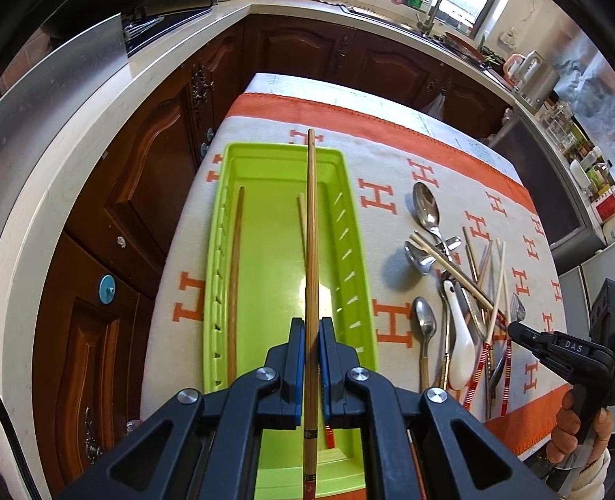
Operator: What's the 3D distance the point at column 260, row 284 to the green tray seen at column 358, row 248? Use a full sentence. If something is missing from the image, reply 'none'.
Robot: As the crow flies, the point at column 260, row 284 to the green tray seen at column 358, row 248 is 0.089 m.
